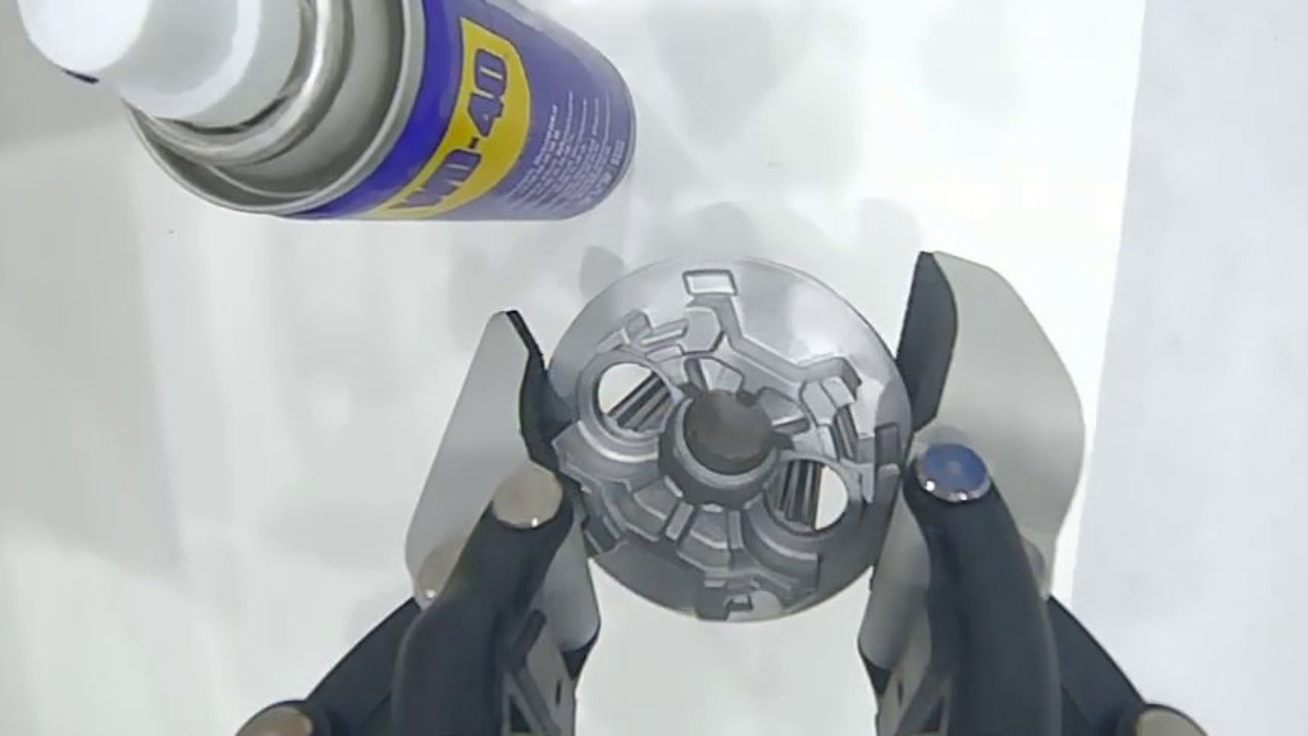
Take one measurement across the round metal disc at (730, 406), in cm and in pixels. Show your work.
Physical size ≈ 5.0 cm
Opposite edges: (723, 263), (742, 617)
Apparent size = √((742 - 723)² + (617 - 263)²) = 355 px
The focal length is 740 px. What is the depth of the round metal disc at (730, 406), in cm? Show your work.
Depth = focal length × physical size / apparent size = 740 × 5.0 / 355 = 10.4 cm
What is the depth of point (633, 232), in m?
0.183
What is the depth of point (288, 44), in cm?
7.9
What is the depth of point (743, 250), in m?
0.180
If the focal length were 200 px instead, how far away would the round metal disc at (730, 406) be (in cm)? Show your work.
Depth = focal length × physical size / apparent size = 200 × 5.0 / 355 = 2.8 cm
